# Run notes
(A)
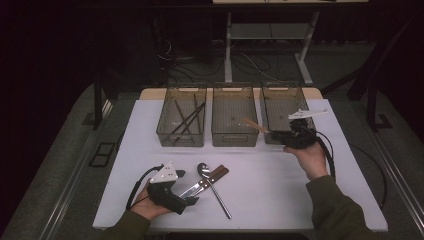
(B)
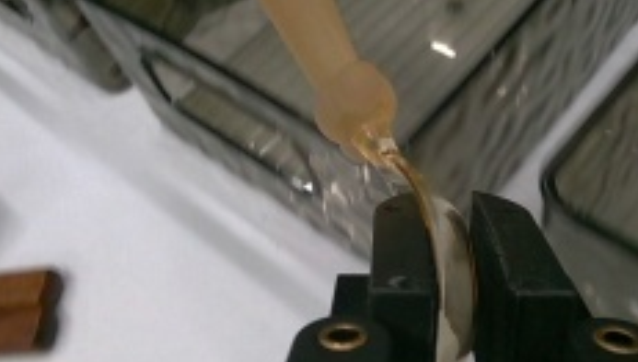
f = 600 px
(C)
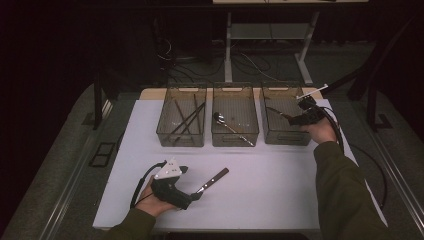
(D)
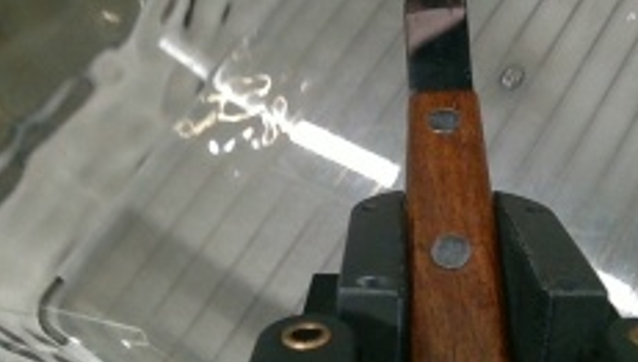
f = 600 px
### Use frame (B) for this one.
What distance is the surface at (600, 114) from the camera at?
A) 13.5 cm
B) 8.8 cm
A

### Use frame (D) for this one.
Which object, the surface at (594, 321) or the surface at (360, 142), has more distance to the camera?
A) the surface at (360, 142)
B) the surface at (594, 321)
A

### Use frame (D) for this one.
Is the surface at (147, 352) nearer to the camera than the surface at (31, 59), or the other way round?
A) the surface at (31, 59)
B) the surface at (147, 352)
A

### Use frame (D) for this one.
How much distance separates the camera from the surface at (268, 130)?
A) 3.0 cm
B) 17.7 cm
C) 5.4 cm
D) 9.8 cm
B

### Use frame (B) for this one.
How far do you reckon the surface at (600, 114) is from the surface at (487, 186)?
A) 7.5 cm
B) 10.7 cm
A

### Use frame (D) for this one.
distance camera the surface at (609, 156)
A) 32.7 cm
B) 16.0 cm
B

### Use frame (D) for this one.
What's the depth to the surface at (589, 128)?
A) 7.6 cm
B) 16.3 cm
B

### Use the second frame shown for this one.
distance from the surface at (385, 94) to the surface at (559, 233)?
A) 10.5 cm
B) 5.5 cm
B

